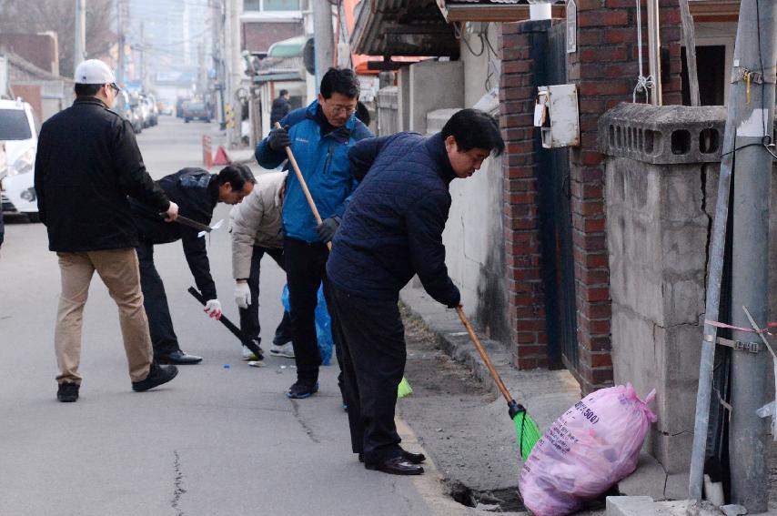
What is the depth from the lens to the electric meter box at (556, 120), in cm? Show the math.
Edges: (556, 84), (556, 148)
Actual size across the view ≈ 31.4 cm
Size in pixels = 148 − 84 = 64 px
Focal length ≈ 1830 px
Depth = focal length × actual size / size in pixels = 1830 × 31.4 / 64 = 897.8 cm
